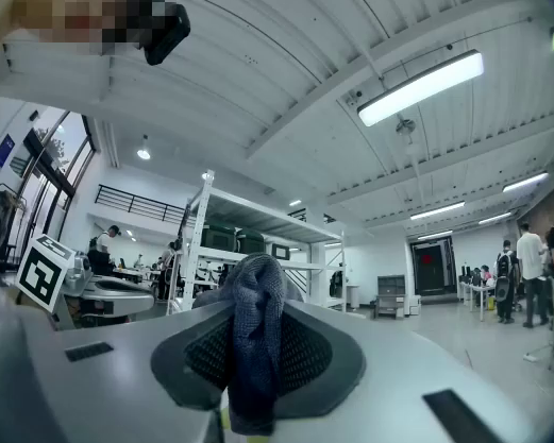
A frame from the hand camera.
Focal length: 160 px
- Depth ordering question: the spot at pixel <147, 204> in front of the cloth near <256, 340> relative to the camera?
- no
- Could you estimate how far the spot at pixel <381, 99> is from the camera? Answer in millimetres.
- approx. 936 mm
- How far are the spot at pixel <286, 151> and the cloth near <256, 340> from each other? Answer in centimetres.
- approx. 223.8 cm
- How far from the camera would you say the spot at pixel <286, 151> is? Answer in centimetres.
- approx. 206.7 cm
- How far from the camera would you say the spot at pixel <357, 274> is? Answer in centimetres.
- approx. 504.3 cm
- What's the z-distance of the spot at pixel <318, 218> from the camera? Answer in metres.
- approx. 2.861 m
